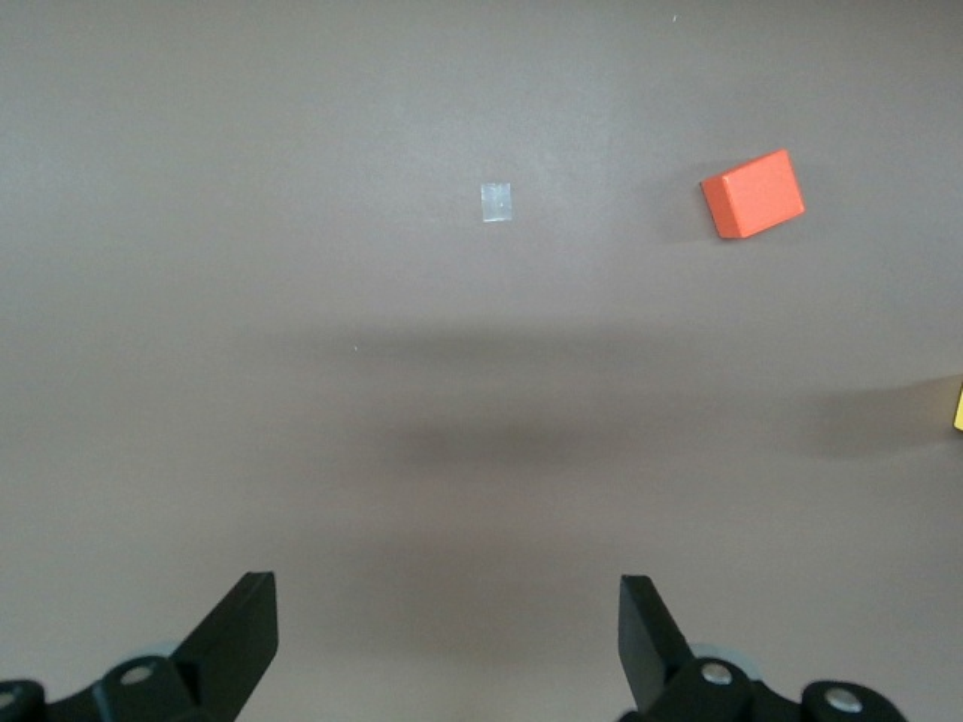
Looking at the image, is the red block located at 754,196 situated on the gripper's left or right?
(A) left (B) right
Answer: (B)
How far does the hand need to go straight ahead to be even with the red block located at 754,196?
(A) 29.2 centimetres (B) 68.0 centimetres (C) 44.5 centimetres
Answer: (A)
